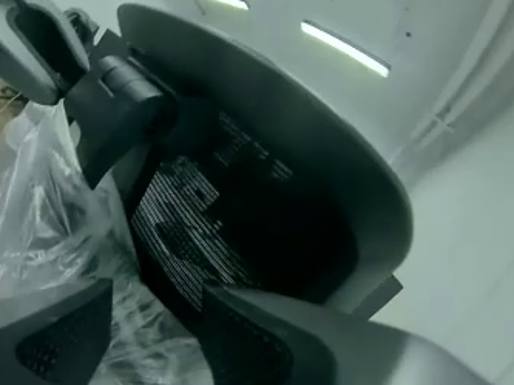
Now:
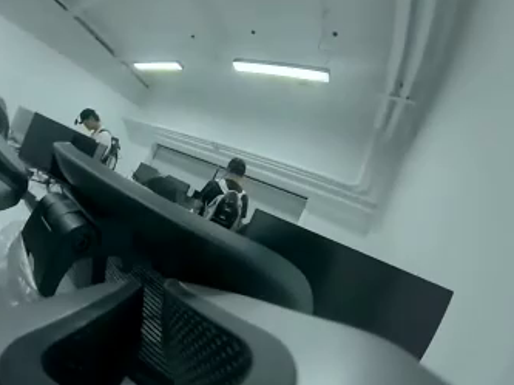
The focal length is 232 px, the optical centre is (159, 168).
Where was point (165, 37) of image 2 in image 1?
out of view
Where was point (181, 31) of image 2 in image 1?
out of view
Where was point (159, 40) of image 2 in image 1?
out of view
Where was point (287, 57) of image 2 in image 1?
[354, 36]
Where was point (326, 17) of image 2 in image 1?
[405, 16]
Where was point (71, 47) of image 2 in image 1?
out of view
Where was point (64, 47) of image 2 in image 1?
out of view
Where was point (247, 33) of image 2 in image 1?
out of view
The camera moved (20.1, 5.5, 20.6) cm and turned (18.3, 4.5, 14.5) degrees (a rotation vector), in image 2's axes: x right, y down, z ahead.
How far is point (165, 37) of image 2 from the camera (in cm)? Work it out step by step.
In image 1: out of view, so can't triangulate
Depth by eye ≈ 389.5 cm
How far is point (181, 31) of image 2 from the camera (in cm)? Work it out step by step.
In image 1: out of view, so can't triangulate
Depth by eye ≈ 352.3 cm
